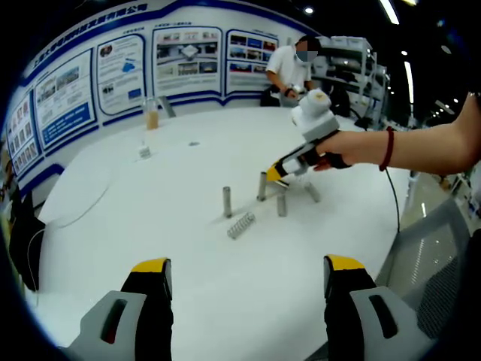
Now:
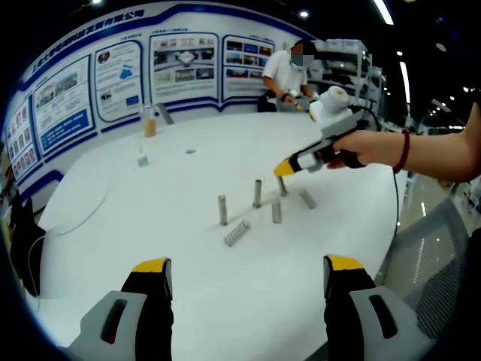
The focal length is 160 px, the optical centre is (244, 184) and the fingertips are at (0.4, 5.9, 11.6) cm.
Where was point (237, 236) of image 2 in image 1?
[241, 228]
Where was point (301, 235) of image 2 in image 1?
[306, 229]
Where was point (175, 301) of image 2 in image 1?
[174, 301]
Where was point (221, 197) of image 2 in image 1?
[225, 188]
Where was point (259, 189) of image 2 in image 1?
[264, 182]
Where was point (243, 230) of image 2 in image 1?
[248, 223]
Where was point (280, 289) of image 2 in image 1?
[284, 285]
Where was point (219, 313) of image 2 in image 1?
[222, 308]
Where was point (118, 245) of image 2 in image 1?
[118, 240]
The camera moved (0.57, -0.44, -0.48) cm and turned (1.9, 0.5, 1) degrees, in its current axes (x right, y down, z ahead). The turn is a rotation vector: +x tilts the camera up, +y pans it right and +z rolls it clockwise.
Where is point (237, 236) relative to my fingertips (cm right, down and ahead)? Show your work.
Match in image 1: (241, 228)
Lens distortion: small
Without the rotation = (241, 228) rotated by (-1.9, -0.5, -1) degrees = (240, 234)
Shift in x = 240 - 237 = 3 px, too small to triangulate
Estimated depth ≈ 25.3 cm
Right of the camera ≈ -1.1 cm
Down from the camera ≈ 8.5 cm
Offset = (right, down, depth) - fingertips = (-1.1, 8.5, 25.3) - (0.4, 5.9, 11.6) = (-1.5, 2.6, 13.7) cm
Is that point where the fingertips would close? no
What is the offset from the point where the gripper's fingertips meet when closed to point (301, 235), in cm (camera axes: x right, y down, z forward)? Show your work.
Match in image 1: (306, 229)
Lens distortion: small
Without the rotation = (306, 229) rotated by (-1.9, -0.5, -1) degrees = (306, 234)
Shift in x = 306 - 301 = 5 px, too small to triangulate
Estimated depth ≈ 25.1 cm
Right of the camera ≈ 9.8 cm
Down from the camera ≈ 8.8 cm
Offset = (right, down, depth) - fingertips = (9.8, 8.8, 25.1) - (0.4, 5.9, 11.6) = (9.4, 2.9, 13.5) cm
Is that point where the fingertips would close? no
